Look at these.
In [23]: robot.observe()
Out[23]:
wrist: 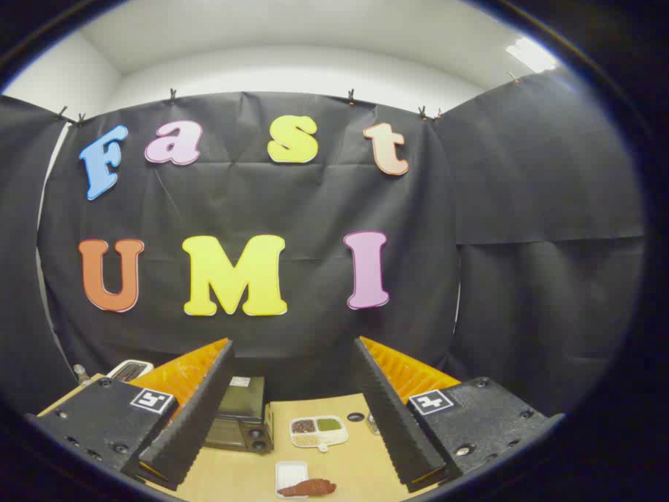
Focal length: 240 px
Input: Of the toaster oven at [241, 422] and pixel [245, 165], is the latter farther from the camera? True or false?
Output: true
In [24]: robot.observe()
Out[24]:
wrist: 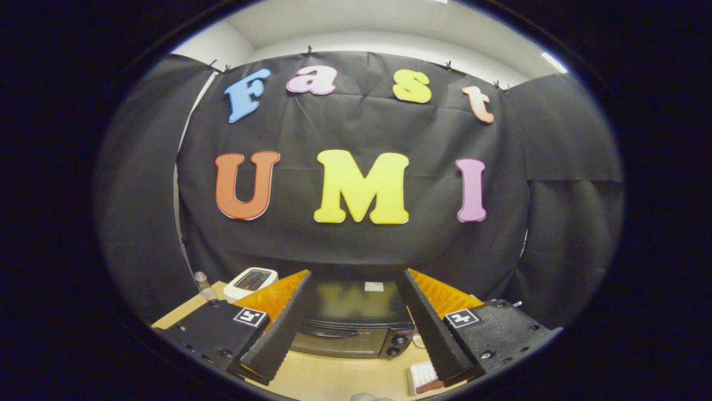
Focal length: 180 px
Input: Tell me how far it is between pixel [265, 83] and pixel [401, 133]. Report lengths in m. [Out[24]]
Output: The 3D distance between pixel [265, 83] and pixel [401, 133] comes to 0.758 m.
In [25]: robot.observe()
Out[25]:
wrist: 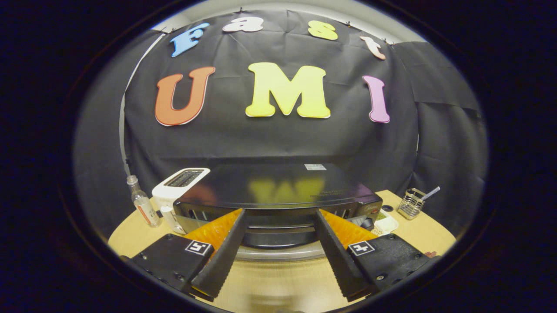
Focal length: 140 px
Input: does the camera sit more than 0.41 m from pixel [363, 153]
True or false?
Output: true
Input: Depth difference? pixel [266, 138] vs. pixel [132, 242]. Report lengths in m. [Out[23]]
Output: Behind pixel [132, 242], at a greater camera distance, sits pixel [266, 138], by 0.166 m.
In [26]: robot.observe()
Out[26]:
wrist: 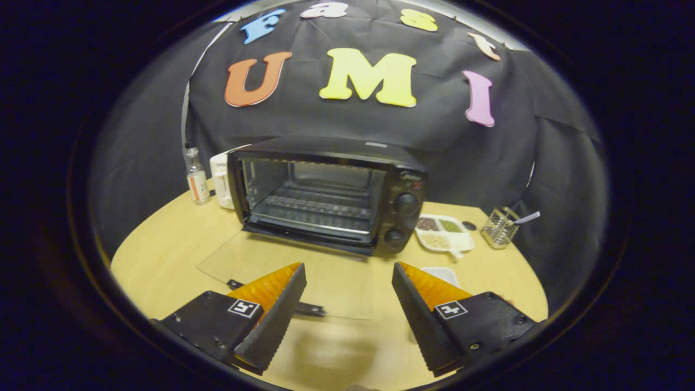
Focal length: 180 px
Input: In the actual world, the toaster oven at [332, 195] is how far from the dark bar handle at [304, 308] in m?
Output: The distance from the toaster oven at [332, 195] to the dark bar handle at [304, 308] is 0.321 m.
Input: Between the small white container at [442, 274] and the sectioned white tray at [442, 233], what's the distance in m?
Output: The 3D distance between the small white container at [442, 274] and the sectioned white tray at [442, 233] comes to 0.180 m.
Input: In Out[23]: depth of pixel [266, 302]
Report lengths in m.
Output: Pixel [266, 302] sits 0.740 m from the camera.
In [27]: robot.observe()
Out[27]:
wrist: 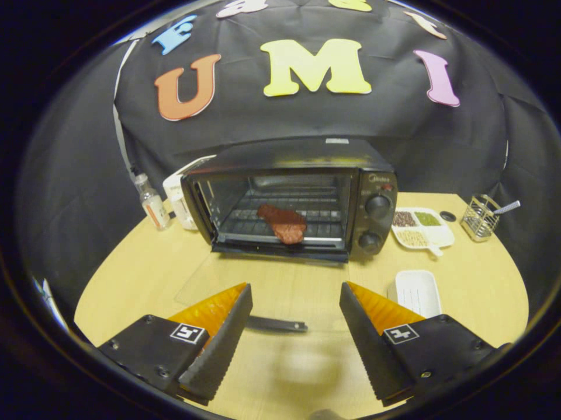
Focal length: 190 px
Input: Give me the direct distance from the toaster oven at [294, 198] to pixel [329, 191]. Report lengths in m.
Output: Taking depth into account, the toaster oven at [294, 198] and pixel [329, 191] are 0.096 m apart.
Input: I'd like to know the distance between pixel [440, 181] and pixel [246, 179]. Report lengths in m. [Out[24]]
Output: The distance separating pixel [440, 181] and pixel [246, 179] is roughly 0.788 m.
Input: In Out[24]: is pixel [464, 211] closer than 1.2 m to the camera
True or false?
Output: true
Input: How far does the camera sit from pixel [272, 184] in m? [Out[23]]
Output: The range from the camera to pixel [272, 184] is 0.781 m.
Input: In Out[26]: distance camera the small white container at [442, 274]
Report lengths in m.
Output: Measured from the camera, the small white container at [442, 274] is 0.224 m away.
